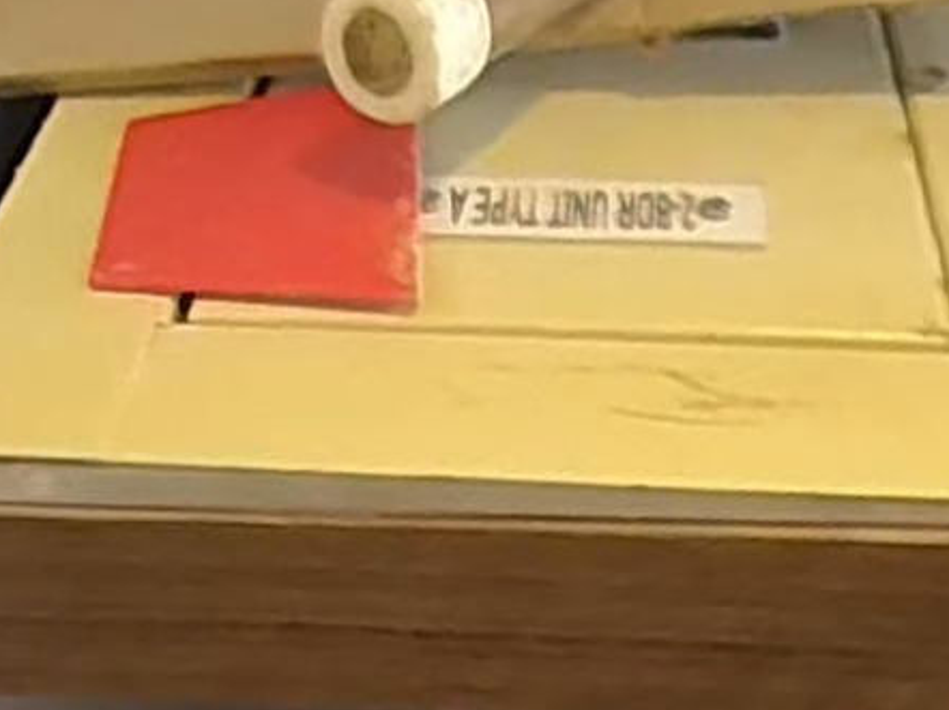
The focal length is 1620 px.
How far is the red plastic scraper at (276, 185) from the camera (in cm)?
41.9
